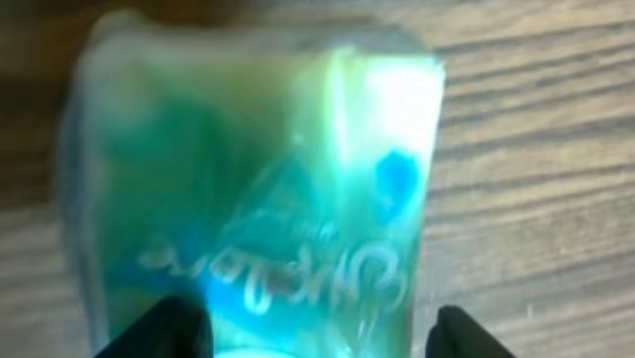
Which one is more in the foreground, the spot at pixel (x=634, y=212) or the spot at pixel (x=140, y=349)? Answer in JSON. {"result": "spot at pixel (x=140, y=349)"}
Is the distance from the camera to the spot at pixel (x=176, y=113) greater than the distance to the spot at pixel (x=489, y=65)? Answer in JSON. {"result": false}
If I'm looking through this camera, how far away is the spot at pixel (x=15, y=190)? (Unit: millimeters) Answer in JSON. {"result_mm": 103}
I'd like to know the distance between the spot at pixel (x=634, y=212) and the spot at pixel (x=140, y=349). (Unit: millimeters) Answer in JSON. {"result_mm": 112}
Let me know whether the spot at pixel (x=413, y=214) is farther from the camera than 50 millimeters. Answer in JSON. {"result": true}
